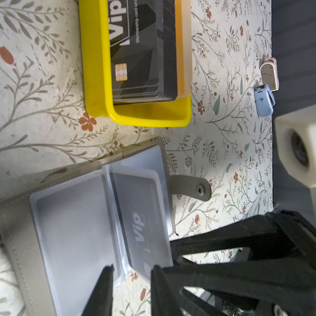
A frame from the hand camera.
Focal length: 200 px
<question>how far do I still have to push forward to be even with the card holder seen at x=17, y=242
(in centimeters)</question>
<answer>In the gripper's forward direction, the gap from the tips to the card holder seen at x=17, y=242 measures 2.5cm.</answer>
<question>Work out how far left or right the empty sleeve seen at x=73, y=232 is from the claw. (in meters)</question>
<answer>The lateral shift required before the jaws line up with the empty sleeve seen at x=73, y=232 is 0.038m left.</answer>
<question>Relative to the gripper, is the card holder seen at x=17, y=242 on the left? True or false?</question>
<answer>true</answer>
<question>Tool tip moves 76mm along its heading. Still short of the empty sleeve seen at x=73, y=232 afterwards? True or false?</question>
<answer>false</answer>
